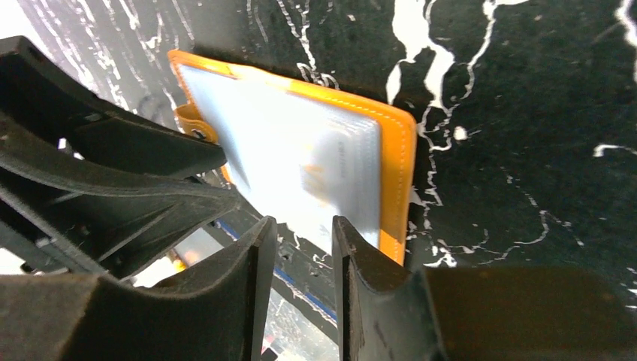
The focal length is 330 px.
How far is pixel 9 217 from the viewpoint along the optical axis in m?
0.135

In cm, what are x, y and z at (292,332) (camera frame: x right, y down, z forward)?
(-3.6, 19.9, 43.6)

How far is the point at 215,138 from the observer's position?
21.2cm

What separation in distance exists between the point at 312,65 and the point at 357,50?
0.024 meters

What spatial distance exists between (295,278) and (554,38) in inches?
10.35

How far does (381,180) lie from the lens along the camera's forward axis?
0.130 meters

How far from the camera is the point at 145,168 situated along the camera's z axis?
20.6 cm

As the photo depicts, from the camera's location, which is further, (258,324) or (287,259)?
(287,259)

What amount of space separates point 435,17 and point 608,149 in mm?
54

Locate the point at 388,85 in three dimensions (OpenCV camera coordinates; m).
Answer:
(0.024, -0.034, 0.111)

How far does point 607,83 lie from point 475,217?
5.8 centimetres

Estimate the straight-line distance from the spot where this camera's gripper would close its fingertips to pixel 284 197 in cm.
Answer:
4.4

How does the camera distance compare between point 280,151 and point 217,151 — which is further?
point 217,151

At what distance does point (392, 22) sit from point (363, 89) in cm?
2.7

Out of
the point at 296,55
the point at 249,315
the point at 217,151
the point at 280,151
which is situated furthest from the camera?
the point at 217,151

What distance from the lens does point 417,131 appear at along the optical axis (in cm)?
11.3

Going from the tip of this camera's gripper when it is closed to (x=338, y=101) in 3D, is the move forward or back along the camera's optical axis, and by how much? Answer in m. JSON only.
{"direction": "back", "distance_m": 0.026}

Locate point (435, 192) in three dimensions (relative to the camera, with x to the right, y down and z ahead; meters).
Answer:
(0.044, 0.003, 0.123)

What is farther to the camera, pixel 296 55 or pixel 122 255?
pixel 122 255

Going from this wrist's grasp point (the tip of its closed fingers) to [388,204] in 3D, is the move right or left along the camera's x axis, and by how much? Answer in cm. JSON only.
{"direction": "right", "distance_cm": 3.7}

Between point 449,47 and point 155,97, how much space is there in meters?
0.256

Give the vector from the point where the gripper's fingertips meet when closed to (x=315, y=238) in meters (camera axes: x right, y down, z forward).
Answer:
(0.005, 0.015, 0.045)

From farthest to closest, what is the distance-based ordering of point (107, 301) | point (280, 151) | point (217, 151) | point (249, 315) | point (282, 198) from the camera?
point (217, 151)
point (282, 198)
point (280, 151)
point (249, 315)
point (107, 301)

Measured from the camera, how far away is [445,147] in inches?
4.30

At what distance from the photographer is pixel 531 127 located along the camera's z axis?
87 mm

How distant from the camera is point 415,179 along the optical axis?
12.7 centimetres

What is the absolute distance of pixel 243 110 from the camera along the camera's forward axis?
0.551 feet
